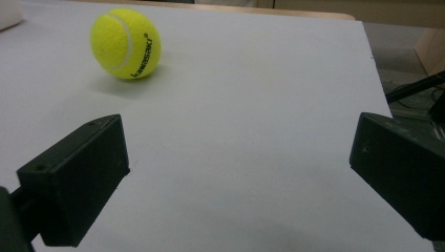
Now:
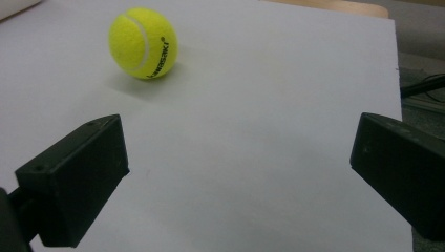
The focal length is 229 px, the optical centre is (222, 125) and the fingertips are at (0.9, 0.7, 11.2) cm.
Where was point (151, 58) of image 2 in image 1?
[135, 54]
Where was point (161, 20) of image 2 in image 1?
[143, 18]
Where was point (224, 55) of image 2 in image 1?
[207, 56]
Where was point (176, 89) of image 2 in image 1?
[162, 87]
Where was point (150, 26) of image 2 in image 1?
[133, 22]
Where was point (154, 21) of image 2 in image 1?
[137, 18]
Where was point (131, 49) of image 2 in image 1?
[114, 45]
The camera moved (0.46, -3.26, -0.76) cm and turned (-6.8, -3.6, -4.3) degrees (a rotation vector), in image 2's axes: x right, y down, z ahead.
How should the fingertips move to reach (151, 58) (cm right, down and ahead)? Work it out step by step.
Match in image 1: (135, 54)
Lens distortion: small
Corrected for the turn = (135, 54) rotated by (6.8, 3.6, 4.3) degrees = (154, 19)
Shift in y = 19 - 58 = -39 px
Pixels from centre = 19 - 125 = -106 px
Depth = (focal length · move down - pixels from centre · move ahead) / shift = (229 · (-3.26) - (-106) · (-0.76)) / (-39) = (-746.54 - 80.56) / (-39) = -827.1 / (-39) = 21.2 cm
Right of the camera = (x - centre x) · depth / focal length = (151 - 222) · 21.2 / 229 = -6.6 cm
Down from the camera = (y - centre y) · depth / focal length = (58 - 125) · 21.2 / 229 = -6.2 cm
From the fingertips = (right, down, depth) - fingertips = (-6.6, -6.2, 21.2) - (0.9, 0.7, 11.2) = (-7.5, -6.9, 10.0) cm
Would the fingertips close on that exact spot? no
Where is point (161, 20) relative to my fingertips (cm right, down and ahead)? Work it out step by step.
Match in image 1: (143, 18)
Lens distortion: small
Corrected for the turn = (143, 18) rotated by (6.8, 3.6, 4.3) degrees = (164, -20)
Shift in y = -20 - 20 = -40 px
Pixels from centre = -20 - 125 = -145 px
Depth = (focal length · move down - pixels from centre · move ahead) / shift = (229 · (-3.26) - (-145) · (-0.76)) / (-40) = (-746.54 - 110.2) / (-40) = -856.74 / (-40) = 21.4 cm
Right of the camera = (x - centre x) · depth / focal length = (161 - 222) · 21.4 / 229 = -5.7 cm
Down from the camera = (y - centre y) · depth / focal length = (20 - 125) · 21.4 / 229 = -9.8 cm
From the fingertips = (right, down, depth) - fingertips = (-5.7, -9.8, 21.4) - (0.9, 0.7, 11.2) = (-6.6, -10.5, 10.2) cm
Would the fingertips close on that exact spot? no
